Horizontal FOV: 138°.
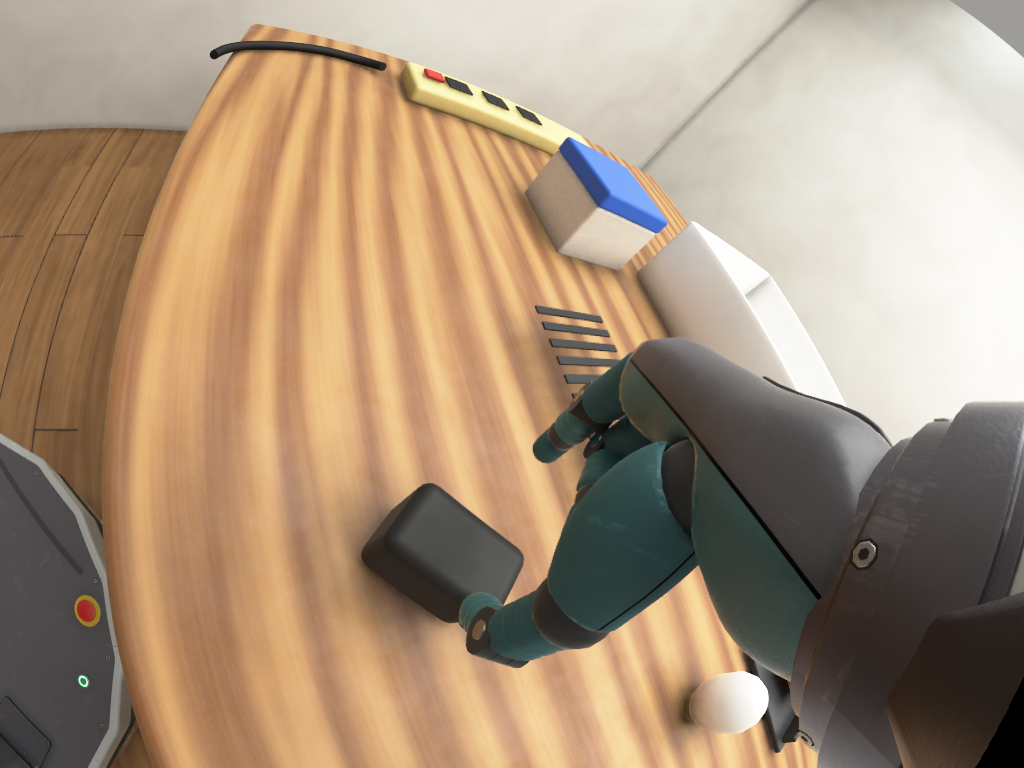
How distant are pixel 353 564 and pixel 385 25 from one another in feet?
5.67

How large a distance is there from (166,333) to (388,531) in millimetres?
194

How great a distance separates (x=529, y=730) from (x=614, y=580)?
0.719 feet

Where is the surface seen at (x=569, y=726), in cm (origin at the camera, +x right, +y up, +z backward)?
(3.9, -23.1, -21.9)

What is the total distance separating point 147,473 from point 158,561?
1.91 inches

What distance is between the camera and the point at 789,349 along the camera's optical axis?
748 millimetres

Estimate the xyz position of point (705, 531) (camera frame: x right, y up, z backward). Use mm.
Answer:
(33, -25, -64)

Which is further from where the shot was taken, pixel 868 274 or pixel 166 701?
pixel 868 274

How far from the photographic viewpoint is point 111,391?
172 millimetres

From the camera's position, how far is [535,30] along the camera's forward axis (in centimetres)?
130.3

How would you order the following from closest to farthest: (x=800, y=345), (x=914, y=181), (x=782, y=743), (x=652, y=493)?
(x=652, y=493), (x=782, y=743), (x=800, y=345), (x=914, y=181)

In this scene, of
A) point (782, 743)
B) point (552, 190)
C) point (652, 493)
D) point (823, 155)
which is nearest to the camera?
point (652, 493)

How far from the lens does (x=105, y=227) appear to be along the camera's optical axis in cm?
79.5

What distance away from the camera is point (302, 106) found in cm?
40.6

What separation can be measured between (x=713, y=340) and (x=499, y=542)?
1.481 ft

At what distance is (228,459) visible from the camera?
20.0cm

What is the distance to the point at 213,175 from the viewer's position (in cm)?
28.4

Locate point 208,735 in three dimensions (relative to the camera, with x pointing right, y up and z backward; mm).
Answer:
(-148, -171, -116)

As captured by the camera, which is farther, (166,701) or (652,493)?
(166,701)

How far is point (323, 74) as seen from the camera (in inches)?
18.75

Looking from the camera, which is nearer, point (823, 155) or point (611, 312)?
point (611, 312)

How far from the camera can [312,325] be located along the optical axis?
0.908ft

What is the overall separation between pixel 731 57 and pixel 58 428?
2.98m
